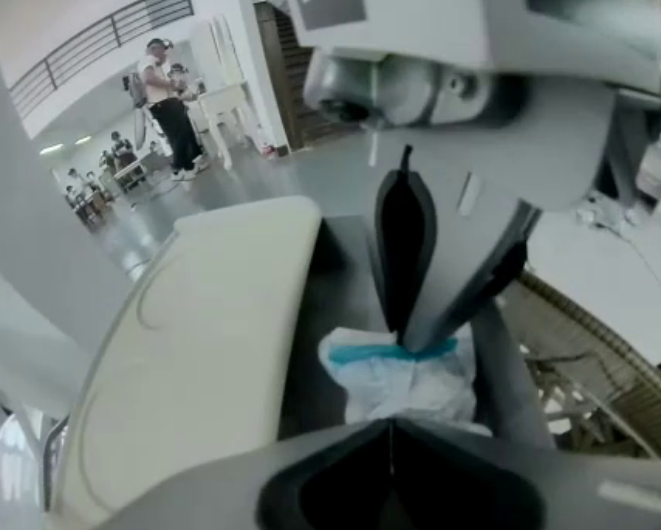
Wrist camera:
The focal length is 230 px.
1. Would pixel (400, 169) be more than 0.2 ft from the camera in this shot? Format: JSON
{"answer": true}
2. Camera-to-pixel (321, 188) range, in feet? Format: JSON
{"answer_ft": 4.7}
3. Pixel (355, 140) or pixel (451, 220), farther from camera? Format: JSON
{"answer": "pixel (355, 140)"}
4. What's the 3D distance pixel (400, 169) to pixel (321, 188), in feet? Format: JSON
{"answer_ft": 4.5}
